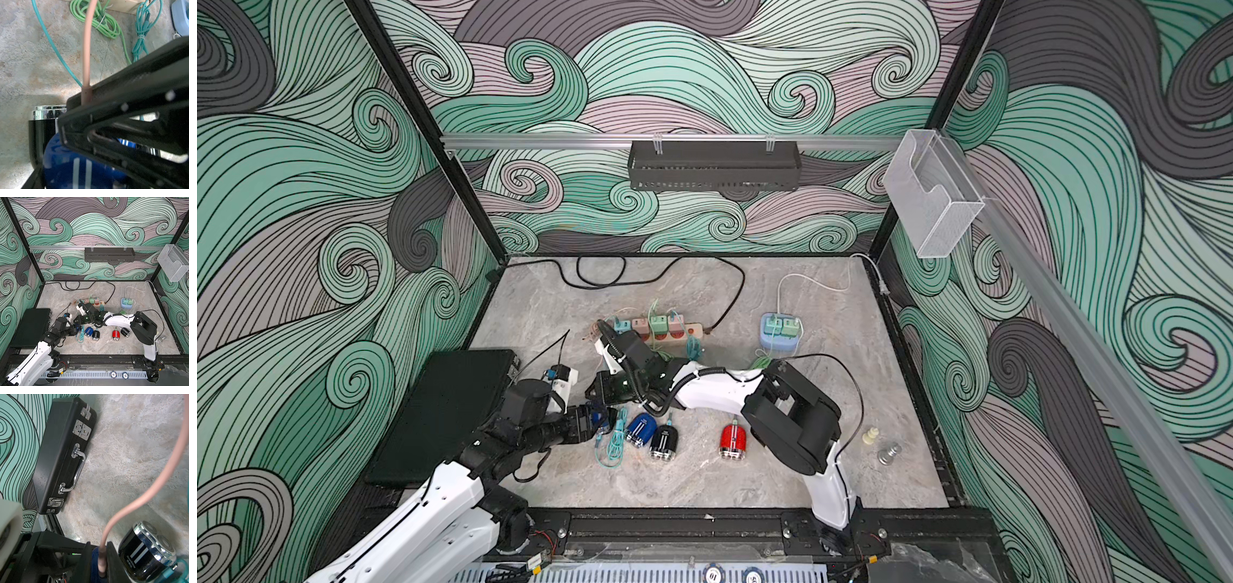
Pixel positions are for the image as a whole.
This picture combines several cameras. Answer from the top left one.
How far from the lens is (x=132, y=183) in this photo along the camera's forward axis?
0.070 metres

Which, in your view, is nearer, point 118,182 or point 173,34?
point 118,182

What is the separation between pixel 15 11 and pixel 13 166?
0.173 meters

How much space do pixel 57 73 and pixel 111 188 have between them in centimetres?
14.1

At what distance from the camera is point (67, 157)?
0.071 meters

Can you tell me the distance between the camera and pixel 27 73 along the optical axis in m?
0.153

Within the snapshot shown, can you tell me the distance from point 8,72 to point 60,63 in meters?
0.066

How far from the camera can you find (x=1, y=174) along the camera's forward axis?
0.123 m

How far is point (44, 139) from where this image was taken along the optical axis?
4.83 inches

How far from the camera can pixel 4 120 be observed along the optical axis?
133 mm

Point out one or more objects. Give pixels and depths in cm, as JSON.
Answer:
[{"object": "blue shaver", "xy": [63, 175], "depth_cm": 7.0}]

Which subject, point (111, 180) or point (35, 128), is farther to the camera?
point (35, 128)

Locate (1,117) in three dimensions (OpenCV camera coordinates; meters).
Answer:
(-0.101, 0.023, 0.131)

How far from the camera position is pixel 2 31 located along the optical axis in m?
0.145

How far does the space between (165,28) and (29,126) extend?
15.58 inches

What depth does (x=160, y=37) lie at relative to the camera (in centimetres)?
33.6

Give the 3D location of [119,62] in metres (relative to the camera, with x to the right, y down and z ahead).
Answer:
(0.046, -0.055, 0.242)
